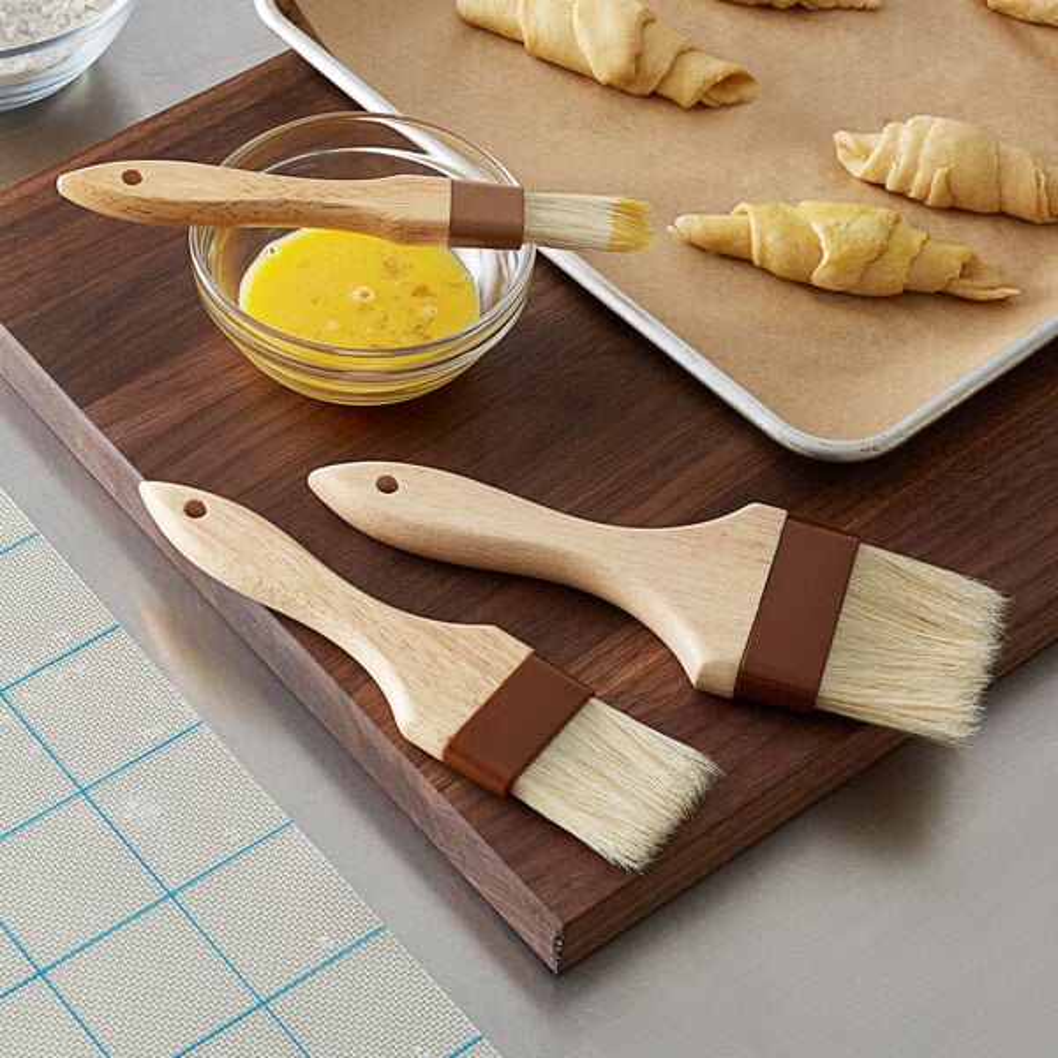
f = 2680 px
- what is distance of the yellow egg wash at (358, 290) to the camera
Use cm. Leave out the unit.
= 88.0
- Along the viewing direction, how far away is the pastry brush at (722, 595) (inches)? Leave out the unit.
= 31.7
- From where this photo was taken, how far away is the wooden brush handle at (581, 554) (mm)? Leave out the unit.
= 814
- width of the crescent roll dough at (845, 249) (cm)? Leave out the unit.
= 2.9
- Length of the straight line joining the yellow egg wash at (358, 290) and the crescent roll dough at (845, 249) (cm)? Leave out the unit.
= 16.4
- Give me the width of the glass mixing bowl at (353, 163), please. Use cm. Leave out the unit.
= 10.8
